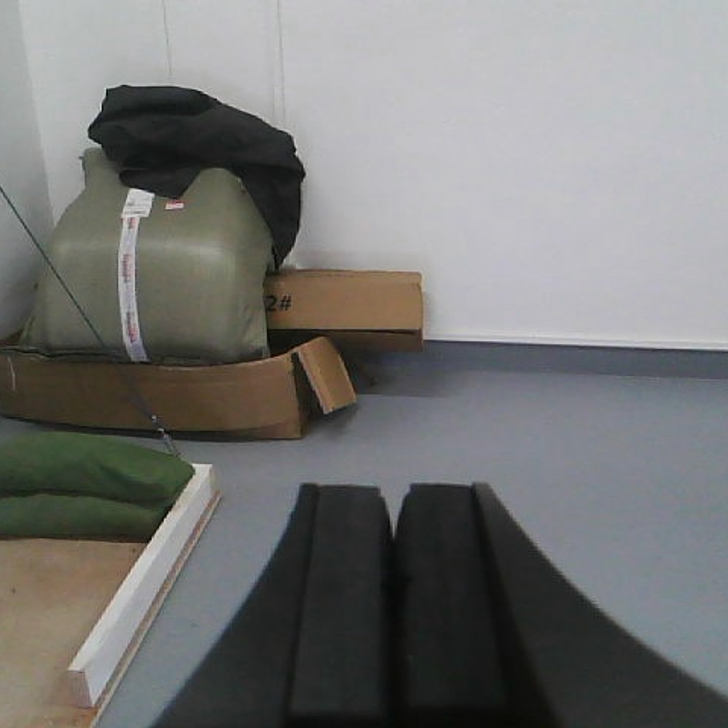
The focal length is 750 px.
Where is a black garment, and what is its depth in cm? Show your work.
Pixel: (167, 132)
Edge pixels: (101, 103), (299, 208)
Span in pixels = √((299 - 101)² + (208 - 103)²) = 224 px
True span ≈ 61.1 cm
Depth = focal length · true span / span in pixels = 750 · 61.1 / 224 = 204.6 cm
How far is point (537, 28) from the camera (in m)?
2.145
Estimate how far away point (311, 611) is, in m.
0.097
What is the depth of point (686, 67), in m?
2.143
